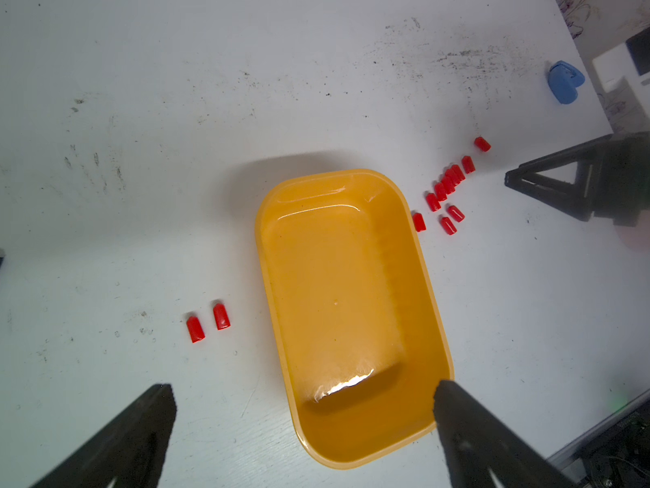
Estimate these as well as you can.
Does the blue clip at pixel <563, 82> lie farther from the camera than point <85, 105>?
yes

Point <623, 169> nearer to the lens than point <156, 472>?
no

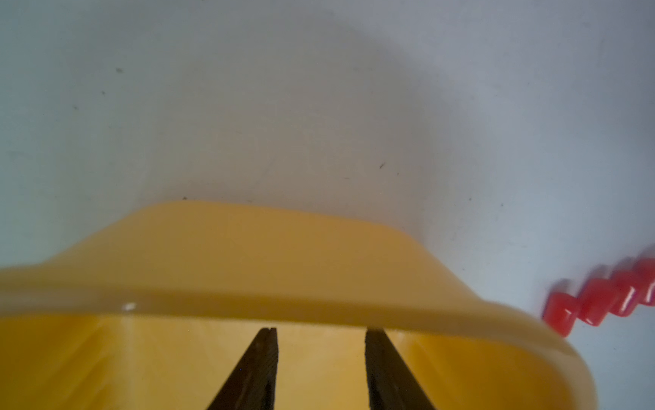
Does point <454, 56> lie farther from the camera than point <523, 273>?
no

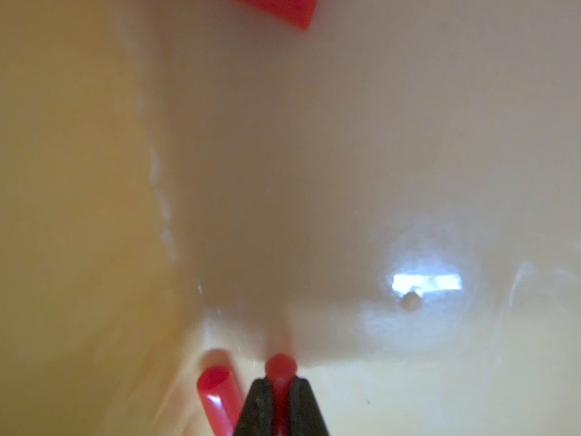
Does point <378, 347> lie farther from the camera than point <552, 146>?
yes

